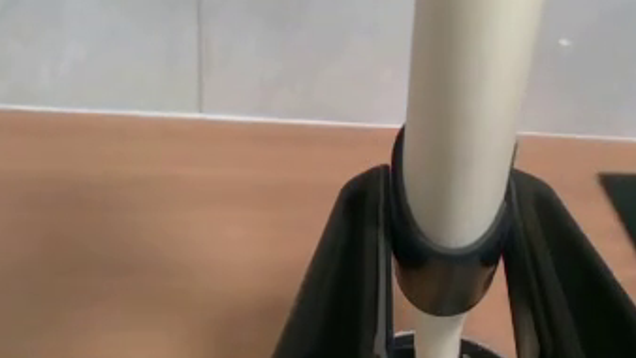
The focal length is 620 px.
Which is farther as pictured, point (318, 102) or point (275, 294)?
point (318, 102)

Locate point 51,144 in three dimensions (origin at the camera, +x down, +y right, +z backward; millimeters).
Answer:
(-32, -254, -628)

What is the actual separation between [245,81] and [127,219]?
8.29 inches

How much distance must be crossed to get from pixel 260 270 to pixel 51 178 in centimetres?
21.4

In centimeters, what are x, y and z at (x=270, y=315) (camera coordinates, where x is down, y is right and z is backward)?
(12.0, -4.0, -53.3)

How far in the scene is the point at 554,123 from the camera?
774mm

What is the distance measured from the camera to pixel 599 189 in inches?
28.30

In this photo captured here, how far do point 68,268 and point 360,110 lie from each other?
14.24 inches

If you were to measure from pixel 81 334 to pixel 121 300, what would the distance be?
0.132ft

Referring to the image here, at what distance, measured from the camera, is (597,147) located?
0.778m

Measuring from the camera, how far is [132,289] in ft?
1.746

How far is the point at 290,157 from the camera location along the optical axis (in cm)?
66.8

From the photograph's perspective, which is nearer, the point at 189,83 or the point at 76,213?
the point at 76,213

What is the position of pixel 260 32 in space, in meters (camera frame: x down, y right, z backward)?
(-0.150, -0.056, -0.654)

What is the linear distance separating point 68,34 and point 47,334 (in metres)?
0.301

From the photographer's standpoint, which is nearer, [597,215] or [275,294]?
[275,294]

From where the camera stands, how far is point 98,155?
0.627 meters

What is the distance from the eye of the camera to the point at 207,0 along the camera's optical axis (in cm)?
62.1

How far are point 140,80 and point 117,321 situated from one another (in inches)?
11.14

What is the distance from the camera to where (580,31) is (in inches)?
26.15

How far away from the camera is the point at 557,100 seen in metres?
0.743
